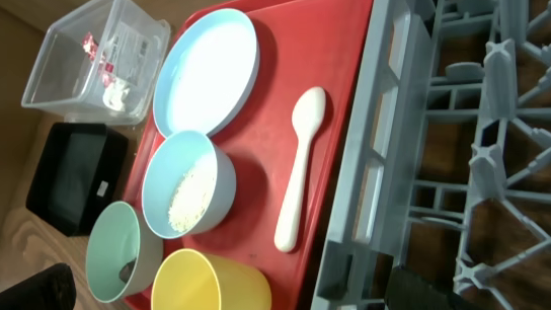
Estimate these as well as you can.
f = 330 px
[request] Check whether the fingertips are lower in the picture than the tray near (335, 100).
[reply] yes
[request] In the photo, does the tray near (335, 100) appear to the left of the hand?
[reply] no
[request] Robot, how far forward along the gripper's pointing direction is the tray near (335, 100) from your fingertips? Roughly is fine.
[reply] 0.23 m
